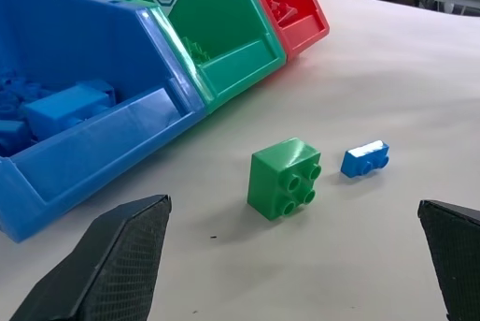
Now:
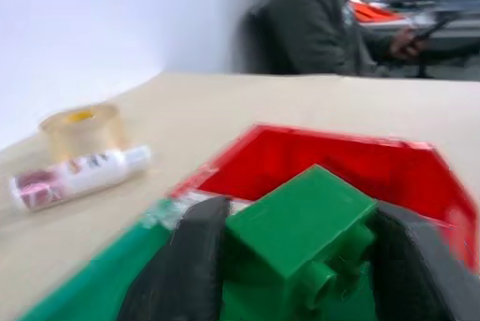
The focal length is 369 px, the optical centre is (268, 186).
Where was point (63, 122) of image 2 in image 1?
out of view
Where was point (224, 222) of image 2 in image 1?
on the gripper
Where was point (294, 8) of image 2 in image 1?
out of view
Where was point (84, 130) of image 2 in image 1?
out of view
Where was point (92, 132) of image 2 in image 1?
out of view
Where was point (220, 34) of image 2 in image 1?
out of view
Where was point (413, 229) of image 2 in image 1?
on the gripper
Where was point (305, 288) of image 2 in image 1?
on the gripper
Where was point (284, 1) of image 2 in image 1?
out of view
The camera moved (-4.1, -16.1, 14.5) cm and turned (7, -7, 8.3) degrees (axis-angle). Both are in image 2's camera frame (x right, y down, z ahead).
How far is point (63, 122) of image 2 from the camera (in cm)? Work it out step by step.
Match in image 1: out of view, so can't triangulate
Depth by eye ≈ 48.2 cm
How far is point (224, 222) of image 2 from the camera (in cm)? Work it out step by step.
Match in image 1: it moves with the camera, so can't triangulate
Depth by eye ≈ 8.5 cm
